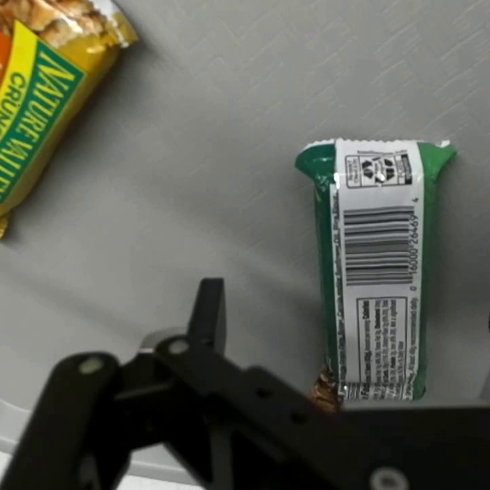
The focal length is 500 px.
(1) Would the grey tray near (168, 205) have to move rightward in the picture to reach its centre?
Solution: Yes.
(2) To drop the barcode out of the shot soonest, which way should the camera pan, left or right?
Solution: Left.
